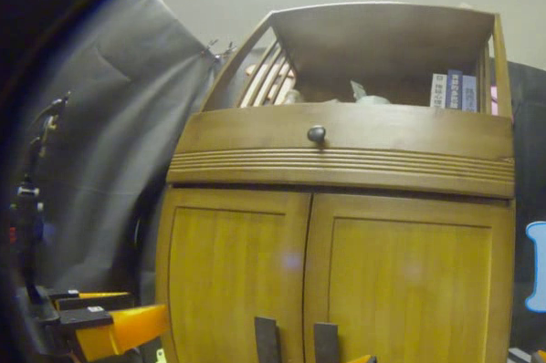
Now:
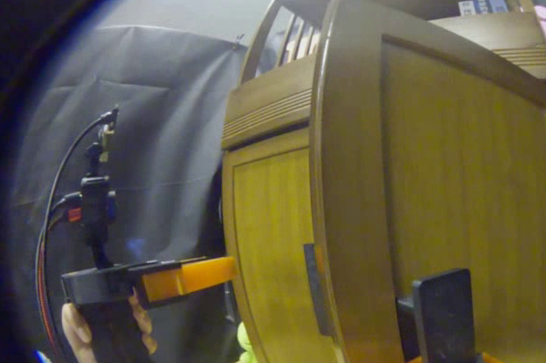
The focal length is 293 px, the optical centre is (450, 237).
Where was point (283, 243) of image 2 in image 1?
[223, 305]
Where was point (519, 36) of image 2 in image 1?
[491, 146]
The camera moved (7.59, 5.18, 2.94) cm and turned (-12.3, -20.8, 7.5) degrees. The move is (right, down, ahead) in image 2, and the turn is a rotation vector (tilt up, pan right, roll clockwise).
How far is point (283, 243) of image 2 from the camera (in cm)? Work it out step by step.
Match in image 1: (223, 305)
Lens distortion: too large to triangulate
Estimated depth ≈ 38.5 cm
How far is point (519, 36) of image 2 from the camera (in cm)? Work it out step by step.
Match in image 1: (491, 146)
Lens distortion: too large to triangulate
Estimated depth ≈ 29.0 cm
